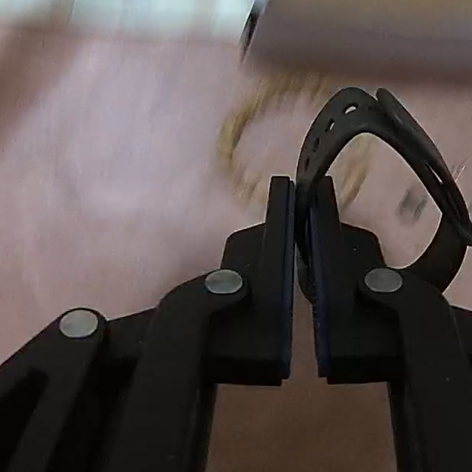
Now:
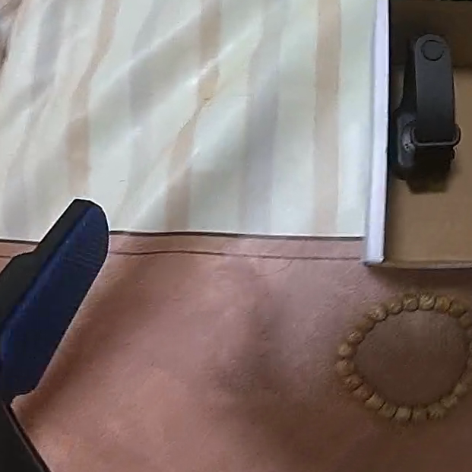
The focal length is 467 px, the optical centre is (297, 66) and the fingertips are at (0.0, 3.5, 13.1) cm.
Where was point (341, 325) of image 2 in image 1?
[220, 113]
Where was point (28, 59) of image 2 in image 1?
out of view
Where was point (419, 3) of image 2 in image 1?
out of view
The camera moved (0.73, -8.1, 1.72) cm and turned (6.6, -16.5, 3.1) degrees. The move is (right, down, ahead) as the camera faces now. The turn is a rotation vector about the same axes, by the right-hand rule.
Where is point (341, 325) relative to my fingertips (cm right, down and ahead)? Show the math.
Same point in image 1: (220, 113)
Lens distortion: too large to triangulate
Estimated depth ≈ 21.2 cm
Right of the camera ≈ 2.3 cm
Down from the camera ≈ 13.3 cm
From the fingertips = (right, down, depth) - fingertips = (2.3, 13.3, 21.2) - (0.0, 3.5, 13.1) = (2.3, 9.8, 8.1) cm
Is that point where the fingertips would close? no
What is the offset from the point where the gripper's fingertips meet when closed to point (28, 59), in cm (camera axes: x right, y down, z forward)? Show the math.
Same point in image 1: out of view, so can't triangulate
Estimated depth ≈ 28.6 cm
Right of the camera ≈ -18.6 cm
Down from the camera ≈ -0.5 cm
From the fingertips = (right, down, depth) - fingertips = (-18.6, -0.5, 28.6) - (0.0, 3.5, 13.1) = (-18.6, -4.0, 15.5) cm
Is that point where the fingertips would close? no
